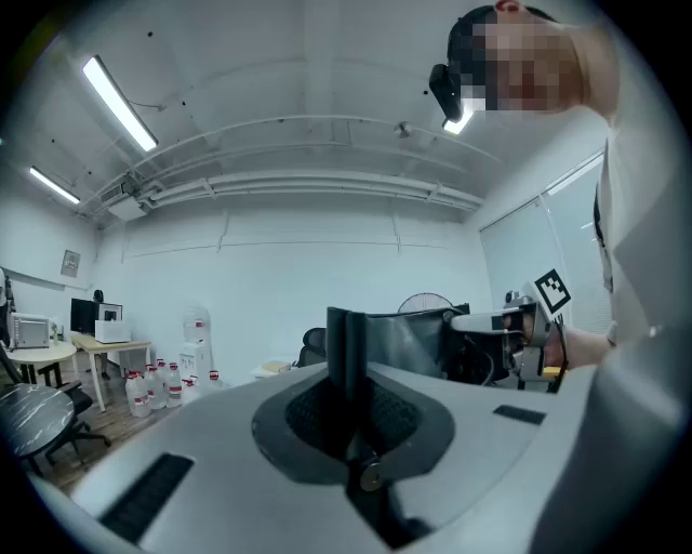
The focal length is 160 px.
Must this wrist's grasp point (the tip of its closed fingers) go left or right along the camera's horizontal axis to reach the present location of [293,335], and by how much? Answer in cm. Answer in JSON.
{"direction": "left", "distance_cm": 63.6}

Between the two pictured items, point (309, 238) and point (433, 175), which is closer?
point (309, 238)

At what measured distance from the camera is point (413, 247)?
2248mm

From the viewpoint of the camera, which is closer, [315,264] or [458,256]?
[315,264]

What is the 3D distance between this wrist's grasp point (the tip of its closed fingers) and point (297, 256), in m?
2.078

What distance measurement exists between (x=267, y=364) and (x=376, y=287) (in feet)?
4.963

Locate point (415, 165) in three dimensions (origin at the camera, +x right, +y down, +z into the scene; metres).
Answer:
(1.161, -1.859, 2.262)

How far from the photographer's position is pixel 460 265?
7.448ft

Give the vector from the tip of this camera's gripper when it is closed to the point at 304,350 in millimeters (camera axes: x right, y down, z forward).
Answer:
(-341, 537, 1135)

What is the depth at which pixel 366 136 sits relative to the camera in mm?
1934

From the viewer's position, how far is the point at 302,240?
6.940 feet

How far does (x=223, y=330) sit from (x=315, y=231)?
71.50 inches

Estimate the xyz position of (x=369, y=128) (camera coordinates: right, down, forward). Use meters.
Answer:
(0.341, -2.130, 1.835)

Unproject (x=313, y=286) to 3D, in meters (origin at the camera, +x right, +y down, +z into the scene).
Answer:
(-0.403, 0.108, 2.011)

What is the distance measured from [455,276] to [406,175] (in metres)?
1.771

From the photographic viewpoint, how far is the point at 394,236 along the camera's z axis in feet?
7.390

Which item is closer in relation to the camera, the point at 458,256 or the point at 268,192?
the point at 268,192

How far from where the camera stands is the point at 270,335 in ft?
6.058

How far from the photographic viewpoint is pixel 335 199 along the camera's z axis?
7.536 feet

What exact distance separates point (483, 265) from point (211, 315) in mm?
3963

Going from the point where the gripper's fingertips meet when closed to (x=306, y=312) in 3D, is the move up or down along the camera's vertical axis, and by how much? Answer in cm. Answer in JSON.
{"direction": "down", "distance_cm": 37.1}

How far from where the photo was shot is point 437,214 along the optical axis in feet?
7.941

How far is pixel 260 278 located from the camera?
1967 millimetres

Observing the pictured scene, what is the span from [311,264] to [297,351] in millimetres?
1093

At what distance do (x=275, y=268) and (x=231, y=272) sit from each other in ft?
2.057
